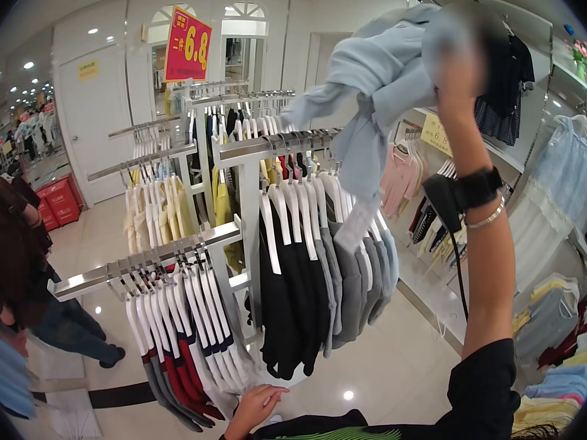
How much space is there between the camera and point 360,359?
1.434 m

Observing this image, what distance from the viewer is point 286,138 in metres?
0.336

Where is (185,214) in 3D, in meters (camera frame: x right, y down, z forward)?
(-0.417, -0.021, 0.814)

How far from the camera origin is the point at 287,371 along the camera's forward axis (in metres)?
0.372

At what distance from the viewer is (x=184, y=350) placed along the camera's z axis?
357mm

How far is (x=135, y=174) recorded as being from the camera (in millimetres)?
651

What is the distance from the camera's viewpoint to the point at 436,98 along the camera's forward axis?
192mm

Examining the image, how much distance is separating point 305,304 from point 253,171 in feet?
0.740

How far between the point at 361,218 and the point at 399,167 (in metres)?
1.440

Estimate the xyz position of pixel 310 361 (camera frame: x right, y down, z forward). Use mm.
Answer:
(32, 272, 377)

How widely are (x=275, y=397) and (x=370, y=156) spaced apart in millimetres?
463

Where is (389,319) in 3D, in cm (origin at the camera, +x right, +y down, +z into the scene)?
(74.5, 77.3, 152.8)

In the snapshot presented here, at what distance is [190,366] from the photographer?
34.8cm

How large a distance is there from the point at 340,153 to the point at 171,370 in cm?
49.6

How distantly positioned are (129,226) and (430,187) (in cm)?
77.9

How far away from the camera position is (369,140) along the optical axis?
0.285m

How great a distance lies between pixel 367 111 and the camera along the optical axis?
25.6 cm
